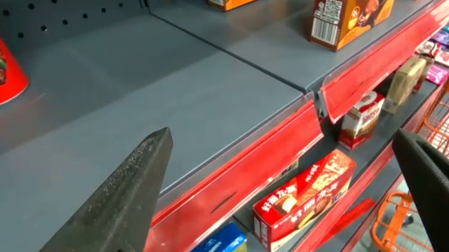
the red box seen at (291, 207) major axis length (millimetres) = 256
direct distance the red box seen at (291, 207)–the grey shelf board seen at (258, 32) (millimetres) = 327
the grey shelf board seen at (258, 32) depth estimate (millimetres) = 346
